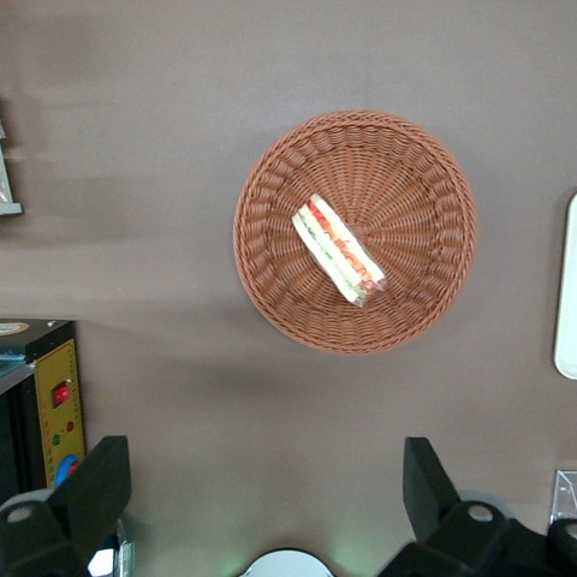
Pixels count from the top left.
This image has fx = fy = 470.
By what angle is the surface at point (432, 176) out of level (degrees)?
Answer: About 58°.
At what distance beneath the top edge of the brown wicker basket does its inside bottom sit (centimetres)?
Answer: About 4.3 cm.
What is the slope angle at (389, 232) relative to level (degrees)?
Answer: About 2°.
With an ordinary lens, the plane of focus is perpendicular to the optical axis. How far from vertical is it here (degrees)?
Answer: About 78°.
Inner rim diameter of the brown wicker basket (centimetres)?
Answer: About 27.5 cm.
